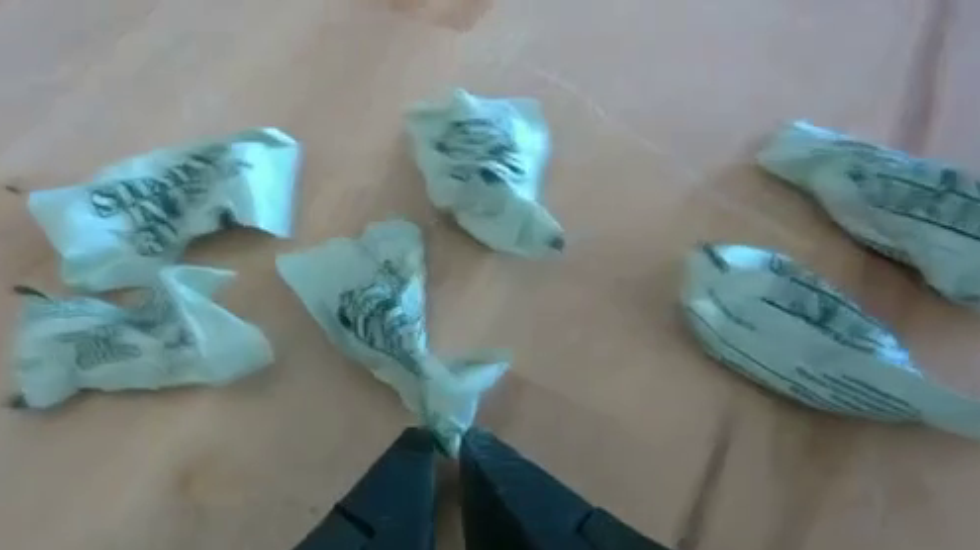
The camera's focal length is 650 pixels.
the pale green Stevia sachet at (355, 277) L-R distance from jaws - Left by 1.8 centimetres
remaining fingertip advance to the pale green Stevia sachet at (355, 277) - 2.3 centimetres
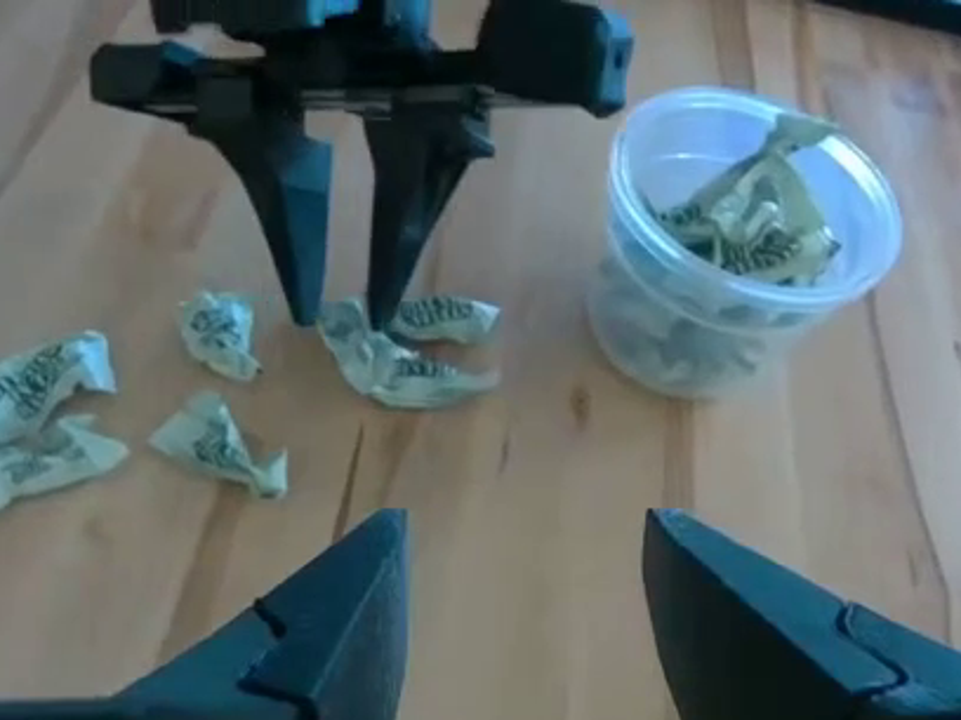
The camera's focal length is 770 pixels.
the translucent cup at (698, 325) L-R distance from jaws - Right by 6.9 centimetres
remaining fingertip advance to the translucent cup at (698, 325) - 16.8 centimetres
